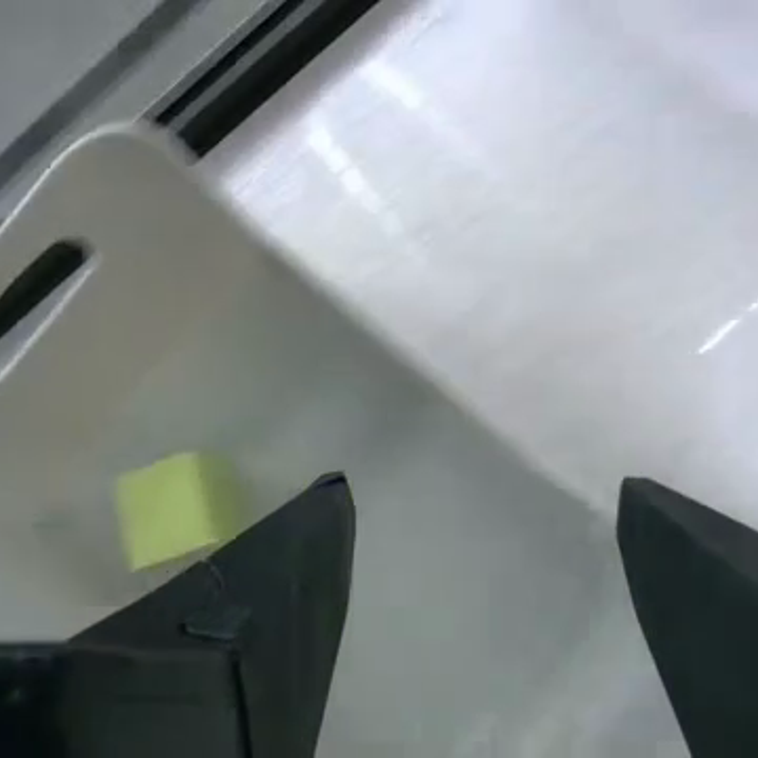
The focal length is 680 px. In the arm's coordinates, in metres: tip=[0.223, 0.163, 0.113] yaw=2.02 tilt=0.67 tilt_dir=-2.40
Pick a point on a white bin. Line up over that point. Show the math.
White bin: at (64, 422)
Going straight down, the gripper lands at: (539, 544)
Gap right in the picture ≈ -0.158 m
Gap up in the picture ≈ 0.042 m
Picture right, in the arm's axes = (cos(yaw), sin(yaw)) = (cos(2.02), sin(2.02)) = (-0.434, 0.901)
Picture up, in the arm's axes = (-sin(yaw), cos(yaw)) = (-0.901, -0.434)
Move = gap right * picture right + gap up * picture up = -0.158 * (-0.434, 0.901) + 0.042 * (-0.901, -0.434) = (0.031, -0.161) m
Target = tip + move = (0.223, 0.163) + (0.031, -0.161) = (0.254, 0.002) m
Length of the move = sqrt(0.031^2 + (-0.161)^2) = 0.164 m
Already lined up (within 0.02 m)? 0.164 >= 0.02, so no
